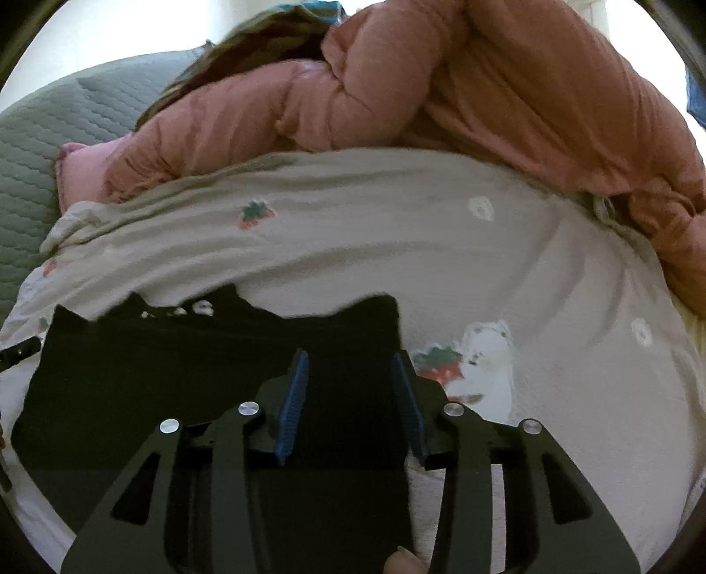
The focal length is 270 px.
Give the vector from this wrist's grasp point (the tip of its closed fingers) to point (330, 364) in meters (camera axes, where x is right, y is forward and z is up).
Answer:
(-0.014, 0.037, -0.009)

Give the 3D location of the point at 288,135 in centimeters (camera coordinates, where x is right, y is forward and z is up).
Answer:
(-9.7, 37.0, 24.5)

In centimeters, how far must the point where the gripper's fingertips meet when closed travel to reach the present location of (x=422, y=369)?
6.9

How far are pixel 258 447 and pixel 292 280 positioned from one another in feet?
0.60

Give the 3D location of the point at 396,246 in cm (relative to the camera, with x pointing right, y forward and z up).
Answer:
(4.5, 25.6, 4.4)

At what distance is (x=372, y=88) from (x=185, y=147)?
0.32 meters

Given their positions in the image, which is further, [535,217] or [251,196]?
[251,196]

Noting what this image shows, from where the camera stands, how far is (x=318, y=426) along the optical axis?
0.14 metres

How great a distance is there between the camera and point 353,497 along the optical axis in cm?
11.1

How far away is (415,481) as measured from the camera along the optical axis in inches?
4.91

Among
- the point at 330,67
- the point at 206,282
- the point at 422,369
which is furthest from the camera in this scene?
the point at 330,67

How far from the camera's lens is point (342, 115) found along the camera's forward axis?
319 mm

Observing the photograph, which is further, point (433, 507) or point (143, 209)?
point (143, 209)

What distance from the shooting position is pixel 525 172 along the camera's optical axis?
31.7 cm

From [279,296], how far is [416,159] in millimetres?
274

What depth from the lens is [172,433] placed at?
60mm

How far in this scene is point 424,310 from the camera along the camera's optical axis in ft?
0.68

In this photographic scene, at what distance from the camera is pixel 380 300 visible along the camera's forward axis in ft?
0.65

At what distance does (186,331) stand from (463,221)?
0.965ft

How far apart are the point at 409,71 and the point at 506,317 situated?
1.086 feet

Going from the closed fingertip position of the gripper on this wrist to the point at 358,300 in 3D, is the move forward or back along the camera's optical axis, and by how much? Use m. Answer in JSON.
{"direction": "forward", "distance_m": 0.079}

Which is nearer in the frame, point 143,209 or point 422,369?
point 422,369

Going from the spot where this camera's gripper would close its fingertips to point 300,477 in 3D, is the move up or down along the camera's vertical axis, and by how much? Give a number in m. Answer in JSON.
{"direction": "down", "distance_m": 0.063}

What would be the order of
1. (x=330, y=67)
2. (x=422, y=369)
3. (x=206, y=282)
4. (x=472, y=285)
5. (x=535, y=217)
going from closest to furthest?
(x=422, y=369), (x=472, y=285), (x=206, y=282), (x=535, y=217), (x=330, y=67)

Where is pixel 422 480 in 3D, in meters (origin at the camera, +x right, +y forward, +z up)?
(0.041, 0.125, -0.109)

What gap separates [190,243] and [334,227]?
0.18 meters

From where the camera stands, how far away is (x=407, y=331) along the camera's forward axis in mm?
197
